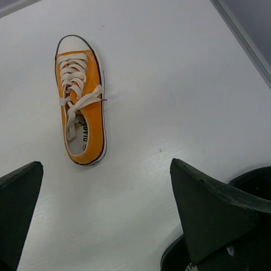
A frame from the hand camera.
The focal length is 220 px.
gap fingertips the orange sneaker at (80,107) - 20.9 centimetres.
